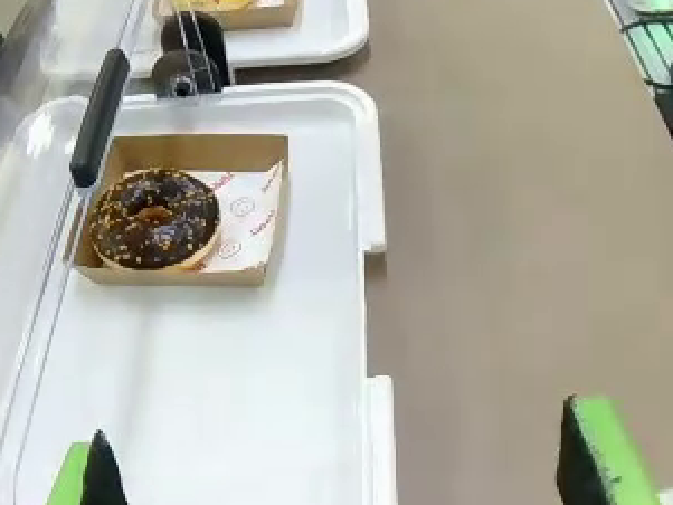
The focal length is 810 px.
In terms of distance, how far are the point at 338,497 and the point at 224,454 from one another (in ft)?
0.238

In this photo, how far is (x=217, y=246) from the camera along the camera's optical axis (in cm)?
56.0

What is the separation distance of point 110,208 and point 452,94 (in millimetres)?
300

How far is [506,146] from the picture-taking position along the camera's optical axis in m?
0.630

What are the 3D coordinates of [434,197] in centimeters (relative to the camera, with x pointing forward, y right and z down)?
(59.9, 7.3, -4.0)

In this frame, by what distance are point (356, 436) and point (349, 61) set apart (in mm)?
368

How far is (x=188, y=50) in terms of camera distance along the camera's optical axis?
0.623 meters

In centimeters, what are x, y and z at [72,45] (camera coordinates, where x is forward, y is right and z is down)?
(44.9, -15.5, -12.1)

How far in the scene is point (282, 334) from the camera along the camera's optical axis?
0.517 metres

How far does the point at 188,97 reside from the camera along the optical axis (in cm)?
64.6

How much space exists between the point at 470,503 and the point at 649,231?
25.0 cm

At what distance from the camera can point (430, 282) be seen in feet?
1.805

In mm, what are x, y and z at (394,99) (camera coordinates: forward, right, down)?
(672, 50, -128)

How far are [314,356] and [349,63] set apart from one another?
308 millimetres

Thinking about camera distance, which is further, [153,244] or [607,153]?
[607,153]

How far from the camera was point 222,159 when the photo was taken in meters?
0.608

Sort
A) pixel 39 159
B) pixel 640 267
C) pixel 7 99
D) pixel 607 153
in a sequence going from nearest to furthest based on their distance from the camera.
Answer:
pixel 39 159
pixel 7 99
pixel 640 267
pixel 607 153

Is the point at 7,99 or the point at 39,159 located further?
the point at 7,99

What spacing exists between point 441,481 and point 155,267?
0.232 m

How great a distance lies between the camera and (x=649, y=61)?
3.045 ft

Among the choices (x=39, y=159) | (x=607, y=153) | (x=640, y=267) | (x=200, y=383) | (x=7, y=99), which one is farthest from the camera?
(x=607, y=153)

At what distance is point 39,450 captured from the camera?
0.468 meters

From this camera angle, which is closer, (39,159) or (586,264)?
(39,159)
